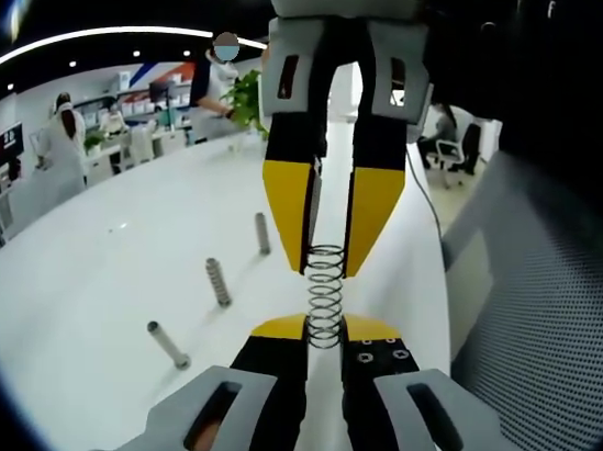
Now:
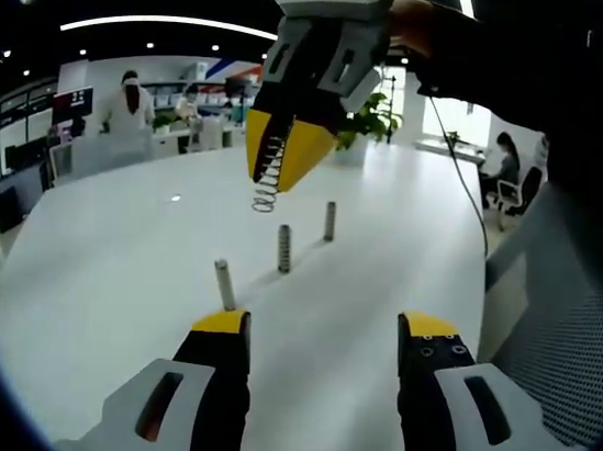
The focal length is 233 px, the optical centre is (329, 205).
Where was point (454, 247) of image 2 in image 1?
[402, 231]
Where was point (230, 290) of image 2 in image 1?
[172, 345]
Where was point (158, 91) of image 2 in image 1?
[85, 110]
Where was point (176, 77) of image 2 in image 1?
[100, 91]
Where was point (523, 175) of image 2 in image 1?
[461, 132]
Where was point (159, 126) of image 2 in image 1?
[90, 148]
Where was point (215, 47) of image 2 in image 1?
[136, 53]
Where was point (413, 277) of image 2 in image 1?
[363, 278]
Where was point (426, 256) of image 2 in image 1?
[374, 249]
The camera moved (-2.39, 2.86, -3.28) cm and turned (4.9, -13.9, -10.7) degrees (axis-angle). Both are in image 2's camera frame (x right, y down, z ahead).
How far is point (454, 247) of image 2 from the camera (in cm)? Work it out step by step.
Same point in image 1: (402, 231)
Lens distortion: too large to triangulate
Estimated depth ≈ 34.3 cm
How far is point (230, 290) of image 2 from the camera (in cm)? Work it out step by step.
Same point in image 1: (172, 345)
Lens distortion: too large to triangulate
Estimated depth ≈ 18.5 cm
